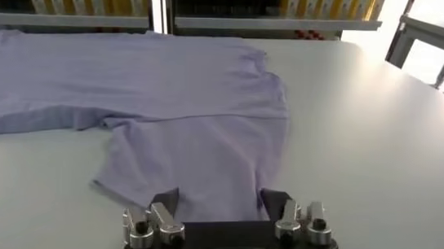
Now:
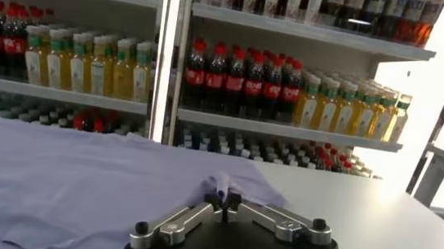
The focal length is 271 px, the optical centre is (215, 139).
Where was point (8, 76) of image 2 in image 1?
[16, 10]
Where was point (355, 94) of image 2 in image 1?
out of view
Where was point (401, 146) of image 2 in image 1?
[380, 23]
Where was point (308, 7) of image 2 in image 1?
out of view
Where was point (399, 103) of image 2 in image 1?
out of view
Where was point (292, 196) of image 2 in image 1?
[274, 55]
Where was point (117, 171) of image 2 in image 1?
[150, 53]
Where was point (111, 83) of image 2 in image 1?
[110, 1]
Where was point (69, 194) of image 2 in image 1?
[128, 65]
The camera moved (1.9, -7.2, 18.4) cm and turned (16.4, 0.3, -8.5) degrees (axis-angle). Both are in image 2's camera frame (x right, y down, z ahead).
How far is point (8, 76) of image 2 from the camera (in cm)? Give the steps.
Same point in image 1: (16, 10)
Lens distortion: small
Corrected for the turn = (16, 10) rotated by (-16.4, -0.3, 8.5) degrees = (47, 71)
Shift in x = 47 - 8 = 39 px
Pixels from centre = 47 - 215 = -168 px
Depth = (focal length * move right - pixels from centre * move ahead) / shift = (271 * 1.9 - (-168) * 18.4) / 39 = (514.9 - (-3091.2)) / 39 = 3606.1 / 39 = 92.5 cm
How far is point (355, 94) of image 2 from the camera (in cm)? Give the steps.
Same point in image 1: out of view, so can't triangulate
Estimated depth ≈ 101.5 cm
